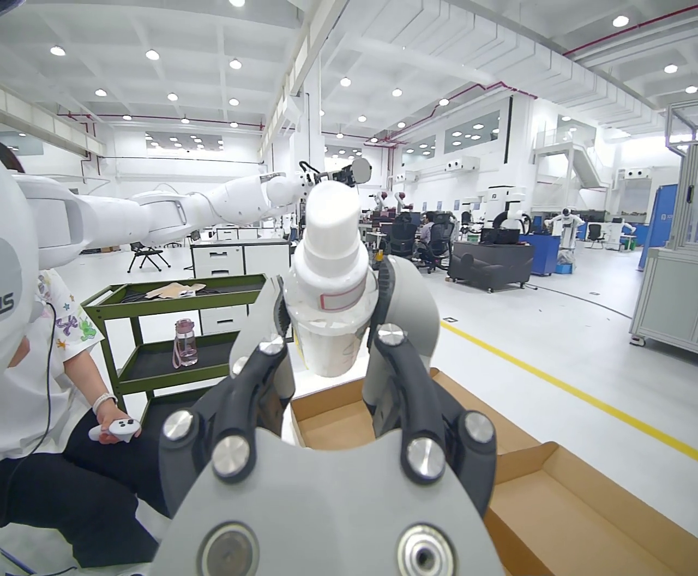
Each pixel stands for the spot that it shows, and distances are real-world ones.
- point-to-point distance the point at (x=94, y=326)–the point at (x=202, y=385): 0.92 meters
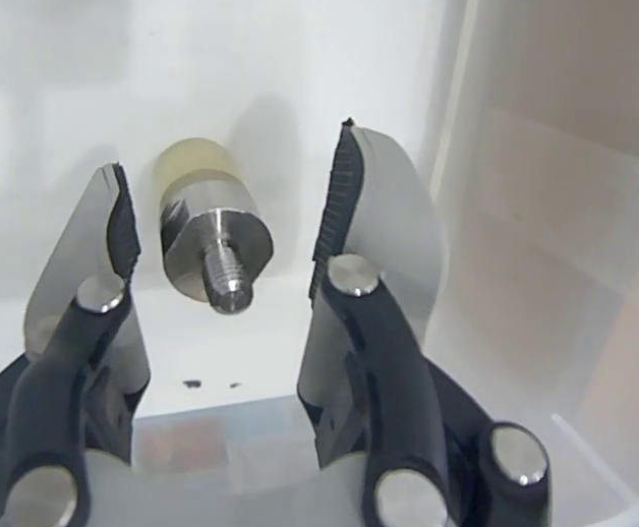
- point-to-point distance the point at (x=439, y=191)–the point at (x=558, y=268): 0.05 meters
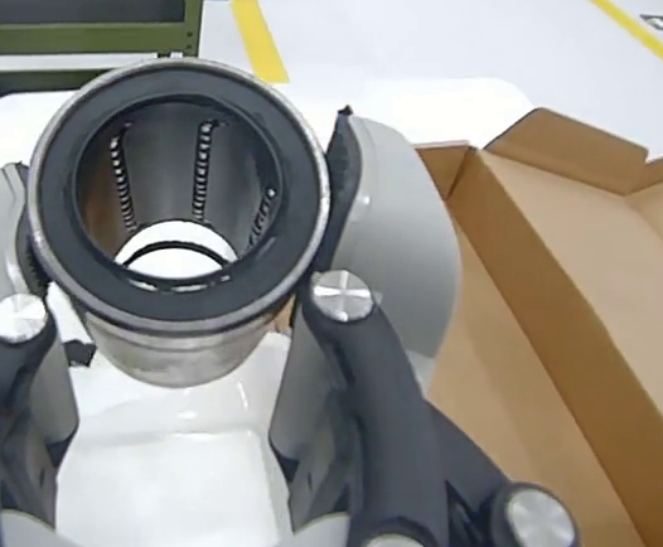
- point-to-point distance the point at (x=590, y=275)–the point at (x=95, y=47): 0.82 meters
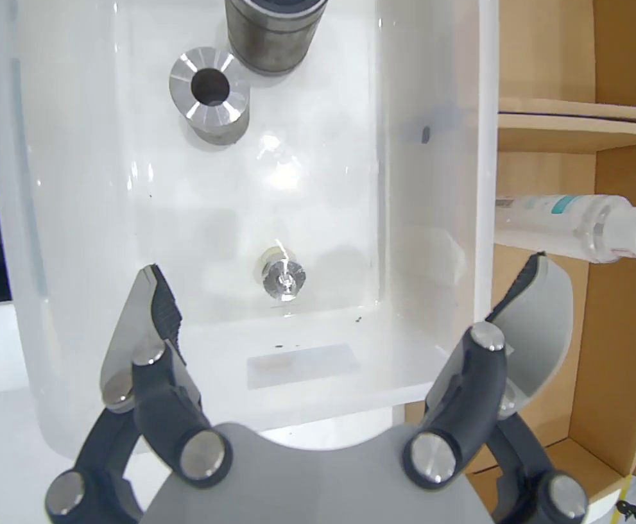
- point-to-point distance the point at (x=369, y=102)–the point at (x=328, y=52): 0.04 meters
